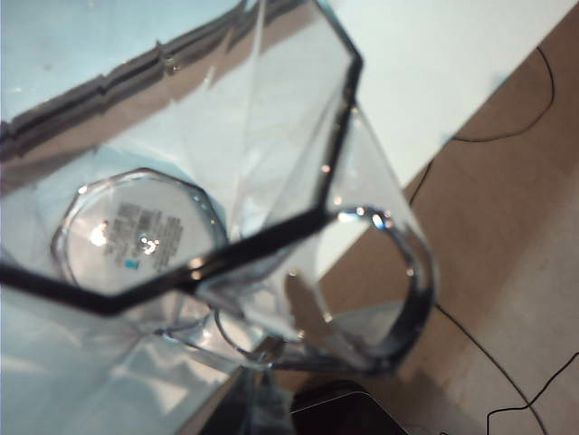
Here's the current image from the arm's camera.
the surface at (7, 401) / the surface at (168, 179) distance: 8.9 centimeters
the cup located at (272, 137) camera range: 18.4 centimeters
